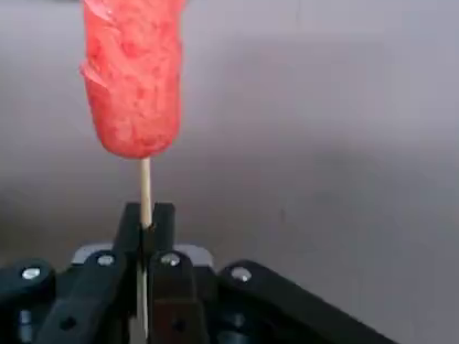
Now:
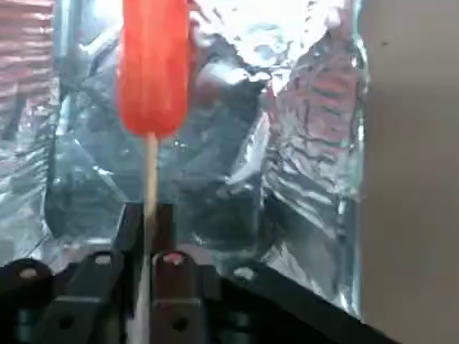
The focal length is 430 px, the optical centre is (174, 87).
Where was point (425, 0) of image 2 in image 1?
out of view
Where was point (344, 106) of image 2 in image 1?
out of view
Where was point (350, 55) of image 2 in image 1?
out of view
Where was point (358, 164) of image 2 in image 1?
out of view
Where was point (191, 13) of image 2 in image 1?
out of view
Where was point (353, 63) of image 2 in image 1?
out of view
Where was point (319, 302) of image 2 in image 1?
on the gripper
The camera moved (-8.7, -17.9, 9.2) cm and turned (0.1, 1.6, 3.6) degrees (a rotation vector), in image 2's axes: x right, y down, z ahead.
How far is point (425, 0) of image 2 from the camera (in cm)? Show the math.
In image 1: out of view, so can't triangulate
Depth by eye ≈ 18.6 cm
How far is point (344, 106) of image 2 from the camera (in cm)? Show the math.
In image 1: out of view, so can't triangulate
Depth by eye ≈ 14.8 cm
